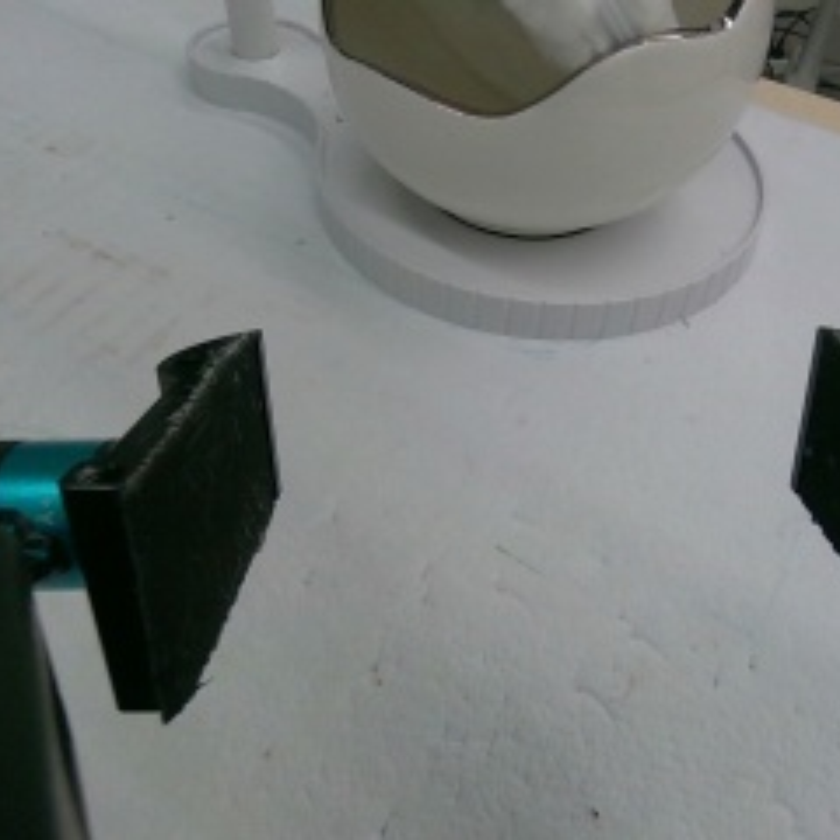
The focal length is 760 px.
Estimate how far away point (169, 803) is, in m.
0.151
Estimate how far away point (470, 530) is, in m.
0.195
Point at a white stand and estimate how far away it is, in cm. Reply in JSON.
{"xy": [614, 281], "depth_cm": 24.3}
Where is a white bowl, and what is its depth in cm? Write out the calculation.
Location: (544, 166)
Opposite edges: (348, 119), (736, 119)
Span in the image = 736 - 348 = 388 px
Physical span ~ 11.2 cm
Depth = focal length * physical span / span in the image = 760 * 11.2 / 388 = 21.9 cm
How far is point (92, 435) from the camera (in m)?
0.208
